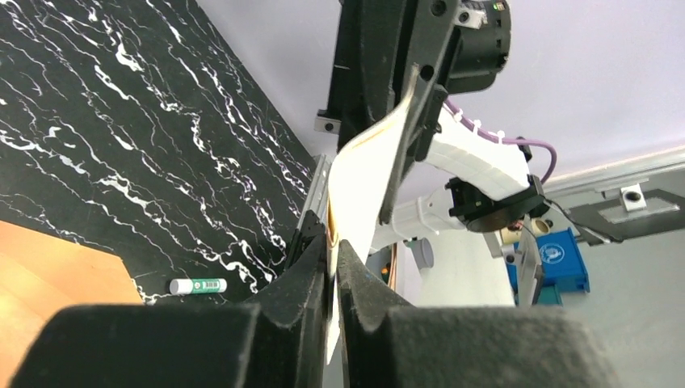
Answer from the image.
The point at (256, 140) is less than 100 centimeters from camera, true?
yes
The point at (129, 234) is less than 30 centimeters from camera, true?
no
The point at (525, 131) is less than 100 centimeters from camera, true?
yes
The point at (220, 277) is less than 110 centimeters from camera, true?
yes
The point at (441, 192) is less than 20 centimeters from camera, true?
no
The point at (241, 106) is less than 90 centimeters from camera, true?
yes
